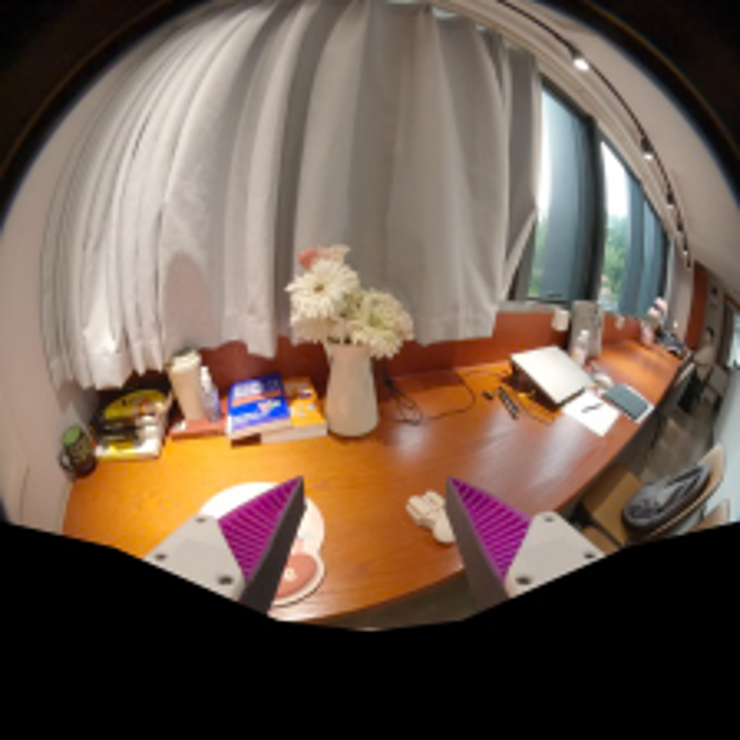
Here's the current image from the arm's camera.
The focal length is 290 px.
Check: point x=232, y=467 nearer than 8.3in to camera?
No.
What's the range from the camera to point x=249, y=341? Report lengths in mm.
Around 570mm.
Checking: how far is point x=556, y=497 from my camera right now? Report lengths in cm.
I'd estimate 45.6cm.
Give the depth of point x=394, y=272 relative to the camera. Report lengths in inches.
Maybe 28.1in.
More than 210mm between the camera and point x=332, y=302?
Yes.
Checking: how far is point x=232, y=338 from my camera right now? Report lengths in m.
Estimated at 0.649m.
